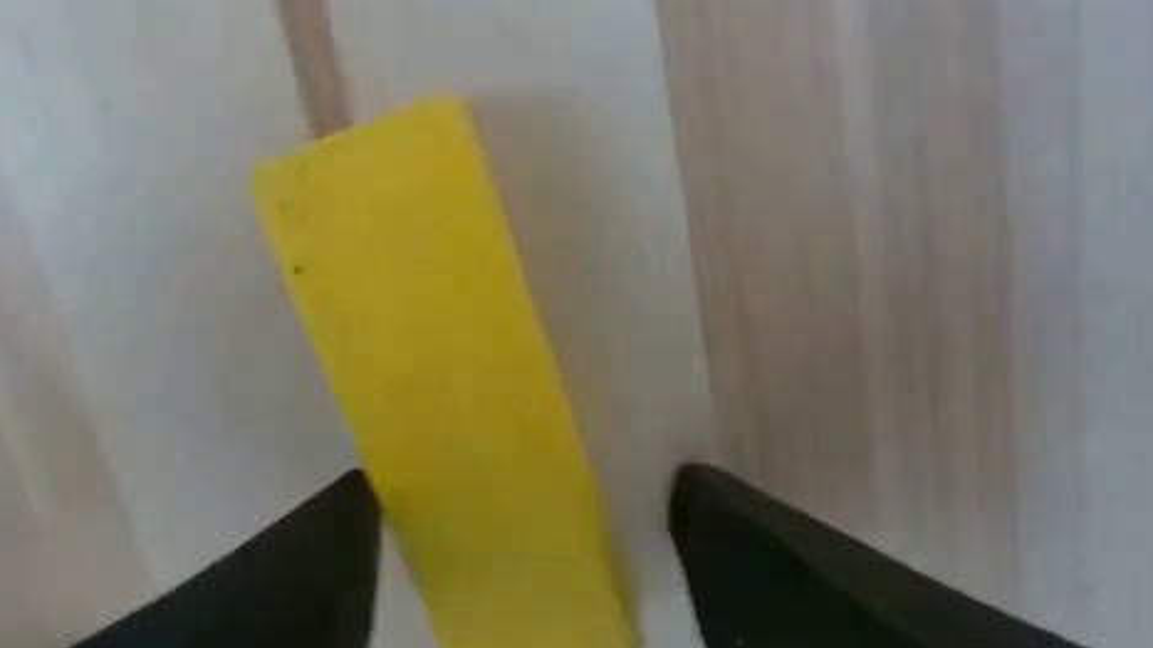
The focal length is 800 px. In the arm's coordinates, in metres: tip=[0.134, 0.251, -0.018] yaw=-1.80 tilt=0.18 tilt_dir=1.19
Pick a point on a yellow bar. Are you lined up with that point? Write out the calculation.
Yellow bar: pixel (379, 201)
Going straight down, the gripper lands at: (541, 503)
Gap right in the image ≈ -0.015 m
Gap up in the image ≈ 0.044 m
Image right, in the arm's axes = (cos(yaw), sin(yaw)) = (cos(-1.80), sin(-1.80)) = (-0.227, -0.974)
Image up, in the arm's axes = (-sin(yaw), cos(yaw)) = (0.974, -0.227)
Move = gap right × image right + gap up × image up = -0.015 × (-0.227, -0.974) + 0.044 × (0.974, -0.227) = (0.046, 0.005) m
New position = tip + move = (0.134, 0.251) + (0.046, 0.005) = (0.180, 0.256) m
Length of the move = √(0.046² + 0.005²) = 0.046 m
Lined up (within 0.02 m)? 0.046 ≥ 0.02, so no
